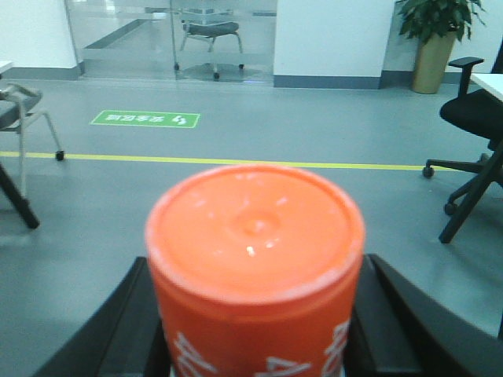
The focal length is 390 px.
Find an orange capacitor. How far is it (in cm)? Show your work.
Pixel: (255, 258)
Endpoints: (150, 270), (359, 270)
Span in pixels = 359 - 150 = 209 px
Actual span ≈ 4.1 cm
Depth = focal length × actual span / span in pixels = 390 × 4.1 / 209 = 7.7 cm
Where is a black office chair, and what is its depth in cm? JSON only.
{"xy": [471, 126], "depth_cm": 167.8}
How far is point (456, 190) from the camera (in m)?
2.043
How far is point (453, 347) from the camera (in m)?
0.068
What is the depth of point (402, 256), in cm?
160.9
